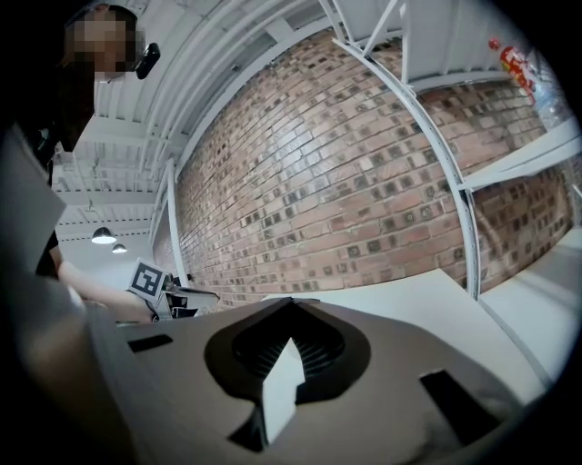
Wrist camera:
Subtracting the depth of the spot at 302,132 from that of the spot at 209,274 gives 57.3 cm.
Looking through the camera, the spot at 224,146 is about 92.1 cm away.
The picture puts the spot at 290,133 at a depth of 61.1 cm.
